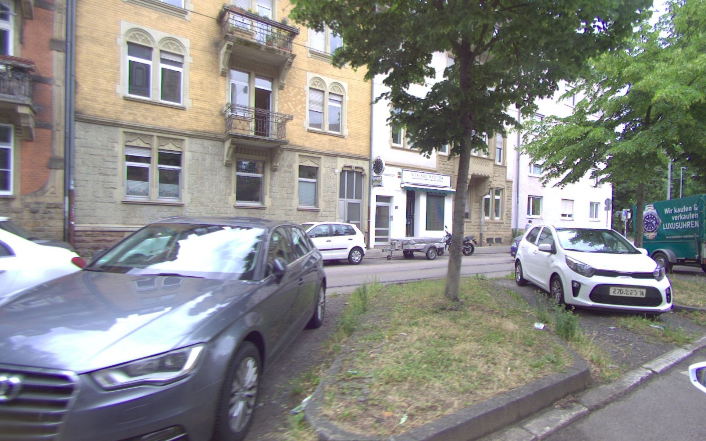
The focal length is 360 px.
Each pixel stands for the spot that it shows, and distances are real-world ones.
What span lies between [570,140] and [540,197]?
17.9 m

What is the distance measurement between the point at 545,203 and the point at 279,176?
21.2 m

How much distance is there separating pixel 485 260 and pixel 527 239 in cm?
650

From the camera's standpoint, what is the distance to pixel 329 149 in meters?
16.8

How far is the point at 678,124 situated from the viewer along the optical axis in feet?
27.8

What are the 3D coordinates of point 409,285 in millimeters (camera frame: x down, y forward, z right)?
(1165, 7042, 1043)

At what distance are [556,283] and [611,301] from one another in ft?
2.68

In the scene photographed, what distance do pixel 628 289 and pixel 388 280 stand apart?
464cm

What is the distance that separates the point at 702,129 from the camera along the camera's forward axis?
735 centimetres

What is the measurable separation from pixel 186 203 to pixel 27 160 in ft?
15.0

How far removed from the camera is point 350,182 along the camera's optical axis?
17.9 meters

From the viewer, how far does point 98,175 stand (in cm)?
1205

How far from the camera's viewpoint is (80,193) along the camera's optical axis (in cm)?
1179

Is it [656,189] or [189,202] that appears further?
[656,189]

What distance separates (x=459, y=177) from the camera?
5.35 meters

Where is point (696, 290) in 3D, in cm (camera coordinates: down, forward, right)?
(132, 741, 697)

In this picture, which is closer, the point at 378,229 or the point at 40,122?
the point at 40,122

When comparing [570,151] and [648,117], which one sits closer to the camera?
[648,117]

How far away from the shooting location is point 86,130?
1180cm

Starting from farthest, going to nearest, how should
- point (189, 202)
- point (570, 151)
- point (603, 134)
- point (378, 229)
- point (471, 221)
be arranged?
point (471, 221)
point (378, 229)
point (189, 202)
point (570, 151)
point (603, 134)

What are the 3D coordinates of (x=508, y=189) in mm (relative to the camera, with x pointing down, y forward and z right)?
(-2230, 24663, 10394)

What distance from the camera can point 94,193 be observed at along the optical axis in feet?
39.3

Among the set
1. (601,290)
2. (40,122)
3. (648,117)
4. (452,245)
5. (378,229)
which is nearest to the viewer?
(452,245)
